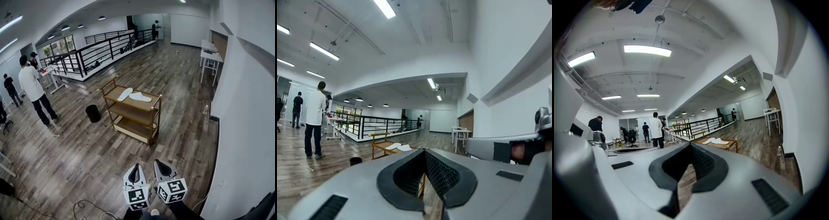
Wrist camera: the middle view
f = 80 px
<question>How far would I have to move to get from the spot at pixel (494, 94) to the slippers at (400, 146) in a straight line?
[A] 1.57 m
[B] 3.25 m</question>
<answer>A</answer>
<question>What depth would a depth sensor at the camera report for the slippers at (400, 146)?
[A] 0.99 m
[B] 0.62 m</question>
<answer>A</answer>
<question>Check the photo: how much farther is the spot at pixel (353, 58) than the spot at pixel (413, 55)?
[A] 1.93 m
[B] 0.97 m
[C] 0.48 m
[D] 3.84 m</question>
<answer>B</answer>
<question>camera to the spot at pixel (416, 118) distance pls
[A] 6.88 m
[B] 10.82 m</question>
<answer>A</answer>
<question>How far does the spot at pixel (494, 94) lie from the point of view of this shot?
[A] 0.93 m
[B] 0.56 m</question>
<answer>A</answer>
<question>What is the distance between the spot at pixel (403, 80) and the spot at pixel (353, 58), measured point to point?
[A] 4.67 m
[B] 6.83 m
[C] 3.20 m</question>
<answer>C</answer>
